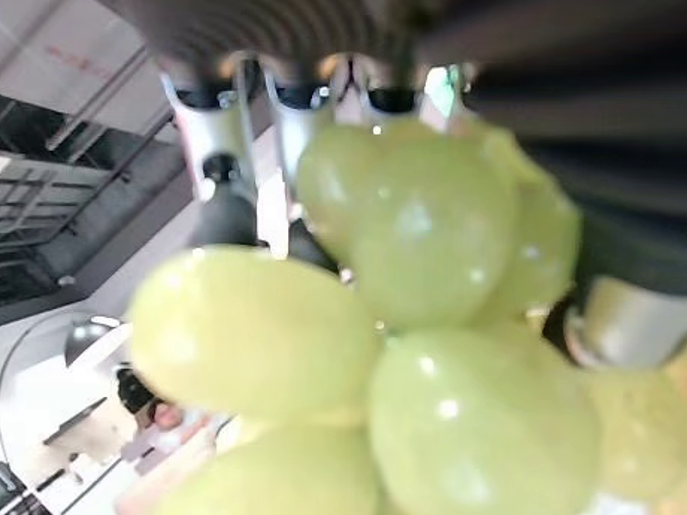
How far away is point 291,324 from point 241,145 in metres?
0.060

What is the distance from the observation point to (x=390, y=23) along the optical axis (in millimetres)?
70

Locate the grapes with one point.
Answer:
[441, 367]

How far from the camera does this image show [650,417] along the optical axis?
87 millimetres

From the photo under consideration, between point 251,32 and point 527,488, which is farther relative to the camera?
point 251,32

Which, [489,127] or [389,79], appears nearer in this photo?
[489,127]

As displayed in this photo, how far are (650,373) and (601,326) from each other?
0.023 meters

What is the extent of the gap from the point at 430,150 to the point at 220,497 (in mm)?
68

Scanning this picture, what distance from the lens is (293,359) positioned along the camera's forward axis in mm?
79

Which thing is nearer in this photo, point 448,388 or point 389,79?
point 448,388

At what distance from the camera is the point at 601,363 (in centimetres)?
7.9

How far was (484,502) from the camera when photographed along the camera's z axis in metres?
0.065

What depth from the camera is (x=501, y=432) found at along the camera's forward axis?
0.216 feet

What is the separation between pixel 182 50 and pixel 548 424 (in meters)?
0.091

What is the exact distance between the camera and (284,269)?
8.5 cm

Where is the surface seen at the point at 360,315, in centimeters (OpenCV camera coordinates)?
(0.3, 1.1, 8.4)

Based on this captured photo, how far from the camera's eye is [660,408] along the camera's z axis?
0.290 ft

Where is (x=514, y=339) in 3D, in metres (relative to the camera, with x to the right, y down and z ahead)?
(0.029, 0.014, 0.076)
